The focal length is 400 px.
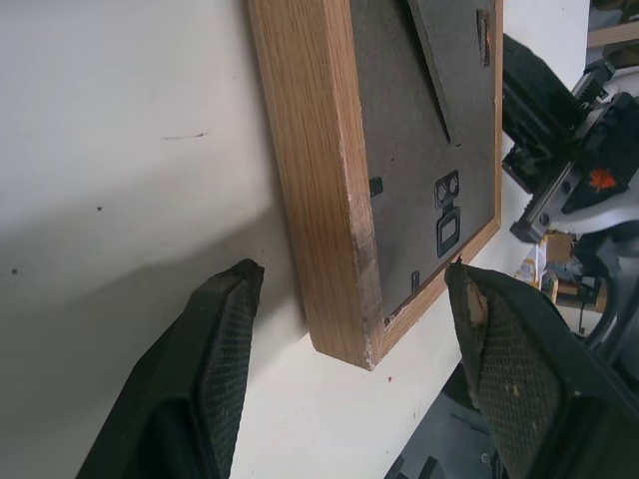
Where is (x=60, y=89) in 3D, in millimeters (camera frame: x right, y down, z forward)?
(-47, -28, 70)

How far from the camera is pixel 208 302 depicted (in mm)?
77

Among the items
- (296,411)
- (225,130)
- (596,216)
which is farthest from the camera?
(596,216)

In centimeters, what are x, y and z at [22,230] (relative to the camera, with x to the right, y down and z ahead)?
(-5.4, -0.2, 6.9)

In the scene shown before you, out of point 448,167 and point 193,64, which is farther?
point 448,167

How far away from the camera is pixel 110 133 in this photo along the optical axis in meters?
0.077

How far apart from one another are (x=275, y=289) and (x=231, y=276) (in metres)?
0.030

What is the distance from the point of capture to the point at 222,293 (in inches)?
3.14

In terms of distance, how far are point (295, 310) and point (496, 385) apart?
6.6cm

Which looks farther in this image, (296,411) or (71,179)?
(296,411)

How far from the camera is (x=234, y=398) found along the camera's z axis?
7.9 centimetres

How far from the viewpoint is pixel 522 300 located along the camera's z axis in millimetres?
74

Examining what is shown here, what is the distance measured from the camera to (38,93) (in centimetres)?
6.8

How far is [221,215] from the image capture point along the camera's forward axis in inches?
3.92

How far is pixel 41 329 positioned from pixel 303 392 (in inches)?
3.32

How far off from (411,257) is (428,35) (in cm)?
7.1

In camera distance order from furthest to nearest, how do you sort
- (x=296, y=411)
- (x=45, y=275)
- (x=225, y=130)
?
(x=296, y=411)
(x=225, y=130)
(x=45, y=275)

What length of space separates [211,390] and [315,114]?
2.59 inches

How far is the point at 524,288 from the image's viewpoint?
79mm

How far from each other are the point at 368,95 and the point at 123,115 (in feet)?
0.196

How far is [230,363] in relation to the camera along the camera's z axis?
0.248 ft

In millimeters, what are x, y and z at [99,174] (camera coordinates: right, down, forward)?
(-44, -13, 77)

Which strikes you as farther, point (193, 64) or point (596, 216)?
point (596, 216)
